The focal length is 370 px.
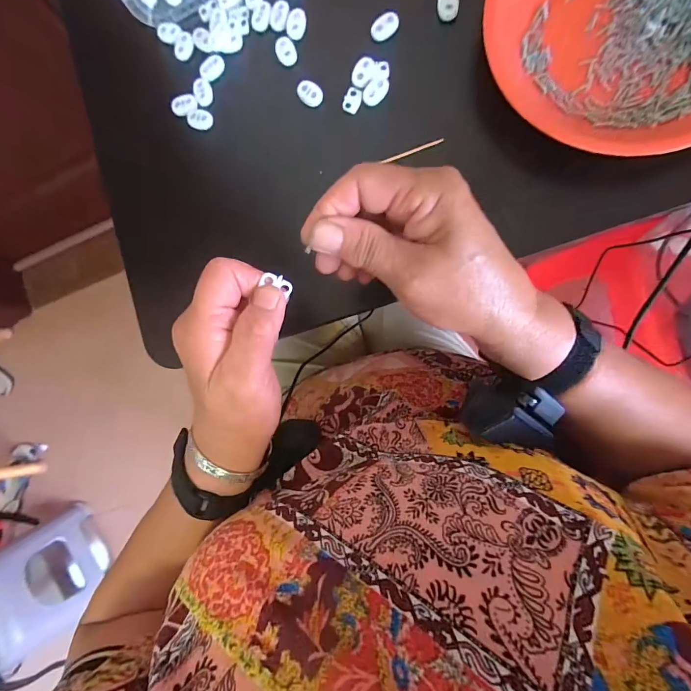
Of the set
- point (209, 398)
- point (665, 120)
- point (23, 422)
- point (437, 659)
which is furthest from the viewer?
point (23, 422)

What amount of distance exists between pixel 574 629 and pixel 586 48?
35.7cm

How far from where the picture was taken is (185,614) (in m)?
0.18

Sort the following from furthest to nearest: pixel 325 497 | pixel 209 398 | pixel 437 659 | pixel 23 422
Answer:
pixel 23 422 > pixel 325 497 > pixel 209 398 > pixel 437 659

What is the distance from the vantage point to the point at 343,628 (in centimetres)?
15.8

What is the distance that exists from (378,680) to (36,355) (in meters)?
1.56

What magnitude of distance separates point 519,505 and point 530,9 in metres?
0.34

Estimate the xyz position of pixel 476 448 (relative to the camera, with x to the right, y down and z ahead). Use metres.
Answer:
(0.075, 0.059, 0.212)

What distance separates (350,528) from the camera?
0.622 ft

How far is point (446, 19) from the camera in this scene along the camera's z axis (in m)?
0.29

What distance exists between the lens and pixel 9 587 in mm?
926

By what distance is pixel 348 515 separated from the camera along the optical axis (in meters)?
0.20

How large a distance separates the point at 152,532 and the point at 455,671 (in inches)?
9.01

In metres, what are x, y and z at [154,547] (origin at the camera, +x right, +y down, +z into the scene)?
(-0.141, 0.149, 0.268)

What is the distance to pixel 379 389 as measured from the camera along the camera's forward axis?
0.32m

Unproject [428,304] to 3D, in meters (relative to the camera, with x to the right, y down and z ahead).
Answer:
(0.043, -0.021, 0.190)

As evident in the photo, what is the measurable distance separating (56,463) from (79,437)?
0.11 m

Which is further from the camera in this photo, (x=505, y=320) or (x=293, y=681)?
(x=505, y=320)

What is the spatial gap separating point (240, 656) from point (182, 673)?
0.03m

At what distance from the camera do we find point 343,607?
16.0 cm

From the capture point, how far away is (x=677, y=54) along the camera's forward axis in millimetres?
259

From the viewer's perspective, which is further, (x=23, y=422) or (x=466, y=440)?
(x=23, y=422)

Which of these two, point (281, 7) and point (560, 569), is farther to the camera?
point (281, 7)
